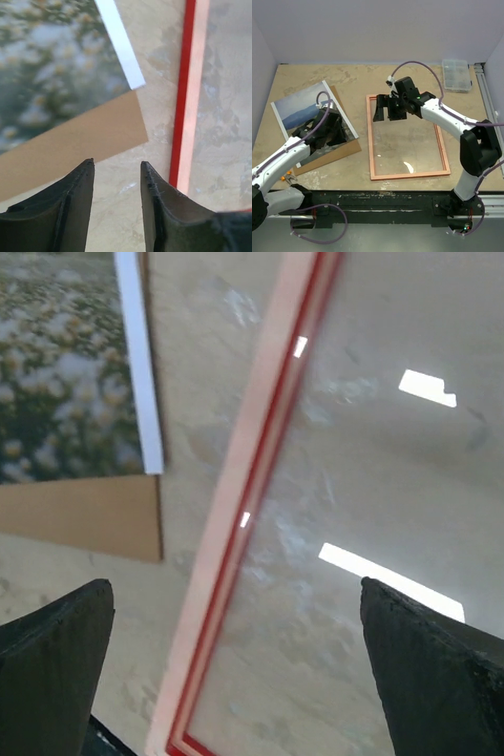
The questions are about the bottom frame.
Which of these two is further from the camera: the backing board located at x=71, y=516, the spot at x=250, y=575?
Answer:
backing board located at x=71, y=516
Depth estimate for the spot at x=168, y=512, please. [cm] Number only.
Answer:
29.6
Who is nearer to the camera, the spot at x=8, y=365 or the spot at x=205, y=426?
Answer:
spot at x=205, y=426
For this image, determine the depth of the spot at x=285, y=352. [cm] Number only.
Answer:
23.9
